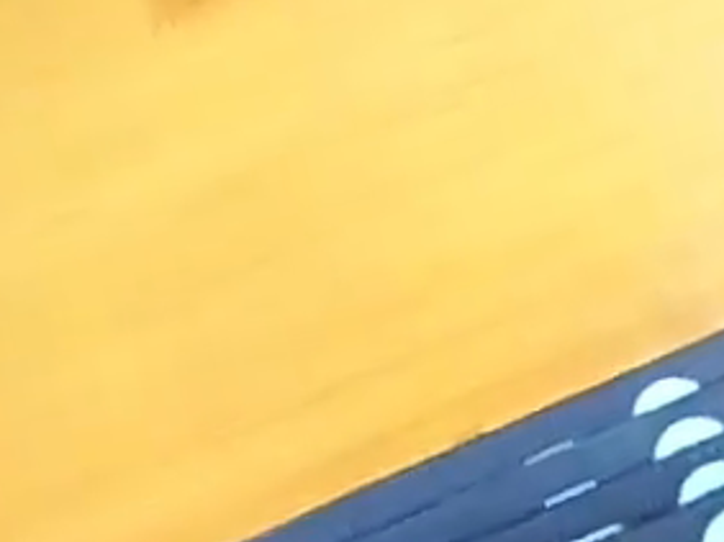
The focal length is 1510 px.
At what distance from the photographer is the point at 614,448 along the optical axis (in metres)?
0.238

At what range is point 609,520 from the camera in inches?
9.26

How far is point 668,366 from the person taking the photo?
0.789 ft

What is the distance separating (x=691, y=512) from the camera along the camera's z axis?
0.233m

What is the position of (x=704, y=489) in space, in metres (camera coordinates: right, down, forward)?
(0.053, 0.034, 0.234)

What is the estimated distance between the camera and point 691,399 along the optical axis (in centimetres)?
23.8

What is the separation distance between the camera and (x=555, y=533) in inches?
9.30

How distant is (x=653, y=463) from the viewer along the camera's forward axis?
0.236m

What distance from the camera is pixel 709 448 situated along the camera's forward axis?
0.235 metres

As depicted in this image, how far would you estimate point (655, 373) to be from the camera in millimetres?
240

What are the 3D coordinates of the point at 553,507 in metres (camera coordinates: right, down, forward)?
(0.030, 0.037, 0.237)

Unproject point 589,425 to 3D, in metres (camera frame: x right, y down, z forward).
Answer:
(0.036, 0.024, 0.240)
